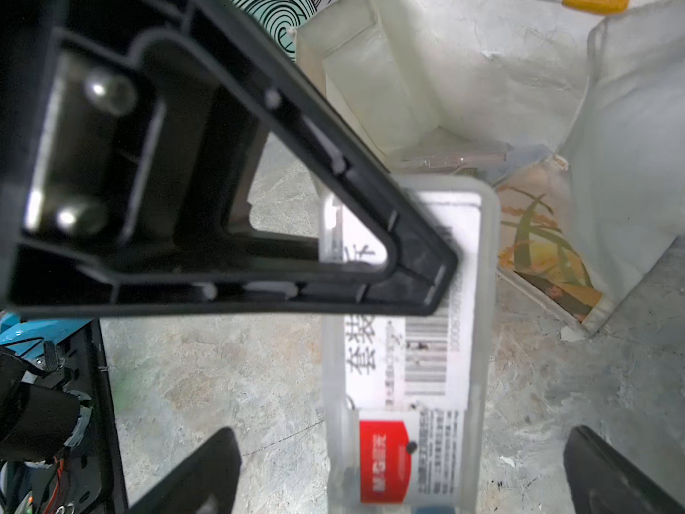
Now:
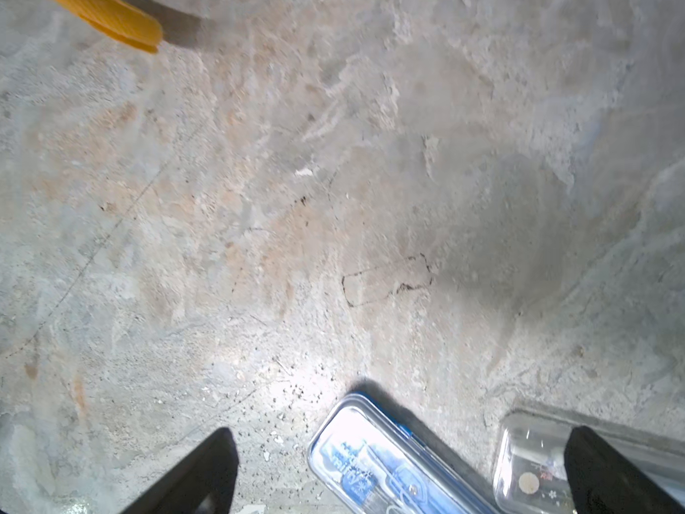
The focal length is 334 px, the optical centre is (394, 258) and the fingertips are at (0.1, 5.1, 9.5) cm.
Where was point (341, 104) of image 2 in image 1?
[556, 424]
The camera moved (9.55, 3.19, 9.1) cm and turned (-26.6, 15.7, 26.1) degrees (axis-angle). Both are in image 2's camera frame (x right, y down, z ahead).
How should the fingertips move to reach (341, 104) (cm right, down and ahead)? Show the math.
Same point in image 1: (556, 424)
Lens distortion: small
Corrected for the turn = (556, 424) rotated by (26.6, -15.7, -26.1) degrees = (463, 200)
Disparity in x = 463 - 341 = 122 px
Pixels from centre = 463 - 394 = 69 px
Depth = (focal length * move right - pixels from centre * move ahead) / disparity = (334 * 9.55 - 69 * 9.1) / 122 = (3189.7 - 627.9) / 122 = 2561.8 / 122 = 21.0 cm
Right of the camera ~ -3.4 cm
Down from the camera ~ -9.0 cm
Offset = (right, down, depth) - fingertips = (-3.4, -9.0, 21.0) - (0.1, 5.1, 9.5) = (-3.5, -14.1, 11.5) cm
If I closed now, would that point be between the fingertips? no
